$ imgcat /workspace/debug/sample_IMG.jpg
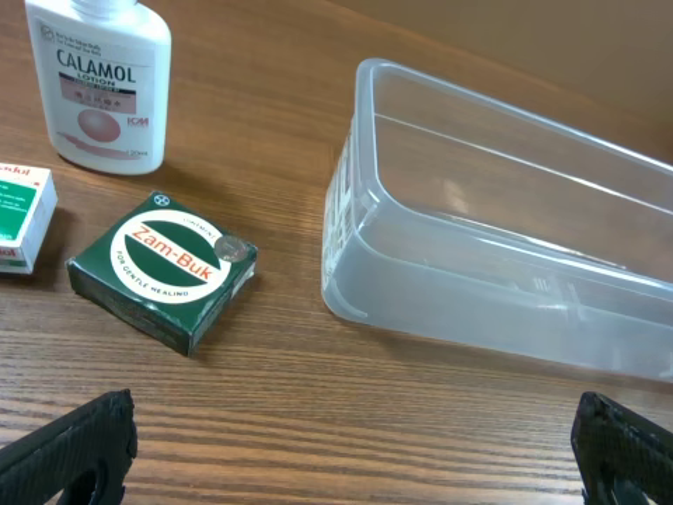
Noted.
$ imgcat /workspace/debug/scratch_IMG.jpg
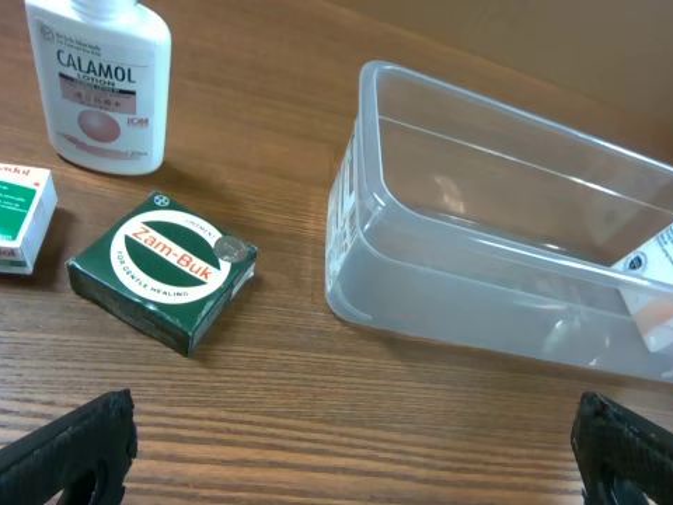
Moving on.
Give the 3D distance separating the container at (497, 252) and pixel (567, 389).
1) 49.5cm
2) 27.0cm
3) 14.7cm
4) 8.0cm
3
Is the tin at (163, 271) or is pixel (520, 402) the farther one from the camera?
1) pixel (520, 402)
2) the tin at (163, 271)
1
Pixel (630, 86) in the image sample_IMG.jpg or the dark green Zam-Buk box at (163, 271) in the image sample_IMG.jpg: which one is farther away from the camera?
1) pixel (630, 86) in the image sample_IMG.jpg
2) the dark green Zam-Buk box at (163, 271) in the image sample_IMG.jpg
1
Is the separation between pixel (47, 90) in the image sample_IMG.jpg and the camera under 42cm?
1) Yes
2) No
1
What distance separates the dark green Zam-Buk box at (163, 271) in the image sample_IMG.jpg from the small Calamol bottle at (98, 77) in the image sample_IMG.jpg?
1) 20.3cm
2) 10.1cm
2
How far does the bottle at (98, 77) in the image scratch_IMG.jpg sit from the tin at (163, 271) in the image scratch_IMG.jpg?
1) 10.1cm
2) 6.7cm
1
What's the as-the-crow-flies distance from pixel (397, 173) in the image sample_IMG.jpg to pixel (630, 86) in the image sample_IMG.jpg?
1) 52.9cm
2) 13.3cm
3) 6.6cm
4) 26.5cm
1
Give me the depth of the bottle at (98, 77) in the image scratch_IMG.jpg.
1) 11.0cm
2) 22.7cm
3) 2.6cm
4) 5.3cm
2
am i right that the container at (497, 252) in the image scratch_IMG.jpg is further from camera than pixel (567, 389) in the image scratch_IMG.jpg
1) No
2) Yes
1
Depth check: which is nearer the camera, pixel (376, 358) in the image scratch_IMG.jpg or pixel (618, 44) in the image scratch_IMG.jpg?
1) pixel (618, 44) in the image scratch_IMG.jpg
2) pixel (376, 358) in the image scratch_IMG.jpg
2
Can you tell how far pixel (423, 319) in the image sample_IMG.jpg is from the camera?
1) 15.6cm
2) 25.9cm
2
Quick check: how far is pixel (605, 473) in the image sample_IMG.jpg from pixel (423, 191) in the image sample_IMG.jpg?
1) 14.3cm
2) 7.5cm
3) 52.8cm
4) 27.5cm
4
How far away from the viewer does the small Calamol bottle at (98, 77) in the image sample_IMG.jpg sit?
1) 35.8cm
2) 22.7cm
2
